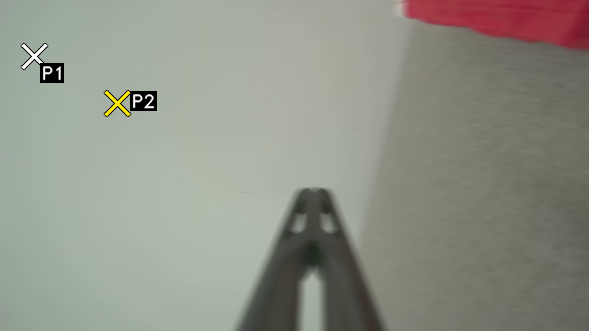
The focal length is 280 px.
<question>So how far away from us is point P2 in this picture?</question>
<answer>I'd say 17 inches.</answer>
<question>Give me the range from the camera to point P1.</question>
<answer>Somewhere near 17 inches.</answer>
